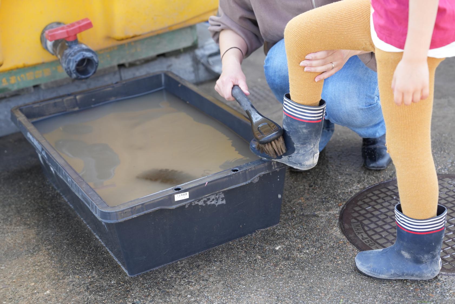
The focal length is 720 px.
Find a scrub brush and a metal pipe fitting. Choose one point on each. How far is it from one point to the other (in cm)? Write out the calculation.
Scrub brush: at (261, 127), depth ≈ 173.5 cm
Metal pipe fitting: at (70, 48), depth ≈ 211.8 cm
Offset in the image plane ≈ 59.3 cm
Depth offset = 211.8 - 173.5 = 38.3 cm
Straight-line distance = √(offset in the image plane² + depth offset²) = √(59.3² + 38.3²) = 70.6 cm
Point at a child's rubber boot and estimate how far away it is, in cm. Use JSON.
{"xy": [408, 250], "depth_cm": 160.8}
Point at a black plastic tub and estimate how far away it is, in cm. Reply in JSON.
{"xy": [161, 209], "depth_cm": 166.3}
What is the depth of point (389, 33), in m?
1.440
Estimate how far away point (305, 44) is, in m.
1.619
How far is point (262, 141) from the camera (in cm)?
170.4
